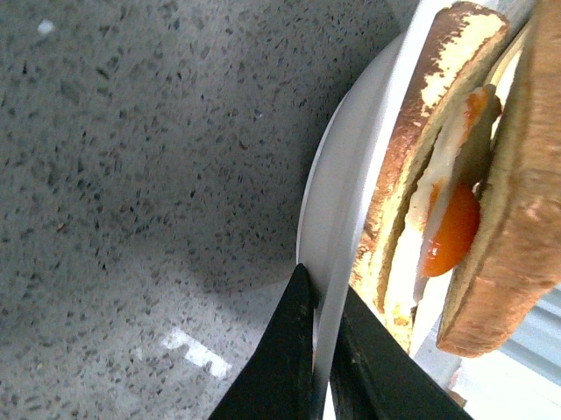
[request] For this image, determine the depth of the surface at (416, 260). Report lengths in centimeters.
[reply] roughly 12.2 centimeters
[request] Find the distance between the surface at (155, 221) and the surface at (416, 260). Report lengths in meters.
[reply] roughly 0.088 meters
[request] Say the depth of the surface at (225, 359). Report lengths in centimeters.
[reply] roughly 15.2 centimeters
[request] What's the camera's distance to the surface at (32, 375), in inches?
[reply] roughly 3.6 inches
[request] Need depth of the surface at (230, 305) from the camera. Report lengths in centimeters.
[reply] roughly 13.8 centimeters
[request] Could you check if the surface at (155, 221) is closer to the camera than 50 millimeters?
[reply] no
